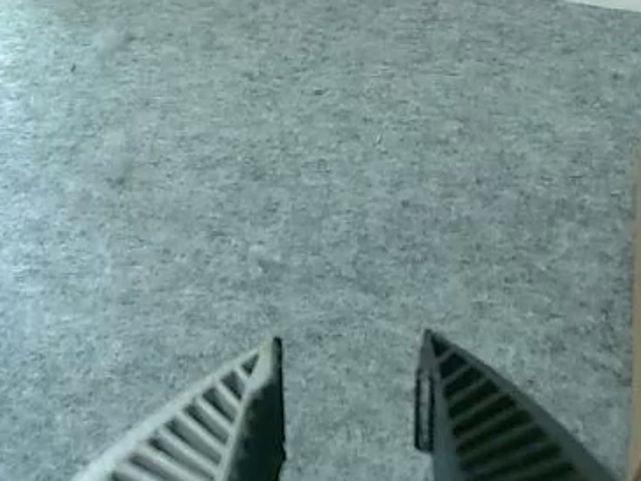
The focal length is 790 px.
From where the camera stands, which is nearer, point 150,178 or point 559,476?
point 559,476

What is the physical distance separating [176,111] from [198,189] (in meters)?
0.060

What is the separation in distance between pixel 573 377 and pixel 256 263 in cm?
13.4

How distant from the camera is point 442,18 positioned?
0.470 meters

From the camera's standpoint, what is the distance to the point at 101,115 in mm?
404

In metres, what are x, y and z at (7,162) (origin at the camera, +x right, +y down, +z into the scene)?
(-0.145, -0.036, 0.380)

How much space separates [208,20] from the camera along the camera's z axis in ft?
1.533

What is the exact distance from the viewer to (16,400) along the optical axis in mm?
291

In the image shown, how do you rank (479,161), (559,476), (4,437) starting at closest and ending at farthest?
(559,476), (4,437), (479,161)

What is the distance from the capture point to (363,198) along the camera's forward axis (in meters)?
0.359

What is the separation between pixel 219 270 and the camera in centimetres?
33.0

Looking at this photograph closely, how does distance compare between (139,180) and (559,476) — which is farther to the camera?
(139,180)

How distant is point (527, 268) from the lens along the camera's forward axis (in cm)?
33.4

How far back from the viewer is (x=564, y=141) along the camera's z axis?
39.2cm

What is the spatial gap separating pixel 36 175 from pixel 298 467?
0.195 m

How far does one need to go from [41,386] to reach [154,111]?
6.43 inches

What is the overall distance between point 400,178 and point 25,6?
0.860 ft

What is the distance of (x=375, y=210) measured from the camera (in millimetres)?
354

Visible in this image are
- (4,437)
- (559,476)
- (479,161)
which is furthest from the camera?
(479,161)

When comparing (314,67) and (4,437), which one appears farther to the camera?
(314,67)

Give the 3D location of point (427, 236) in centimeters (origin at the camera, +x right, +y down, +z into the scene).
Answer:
(4.7, -0.2, 34.4)

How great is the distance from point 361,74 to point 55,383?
22.9 centimetres

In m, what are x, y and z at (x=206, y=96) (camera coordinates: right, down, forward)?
(-0.059, -0.075, 0.415)
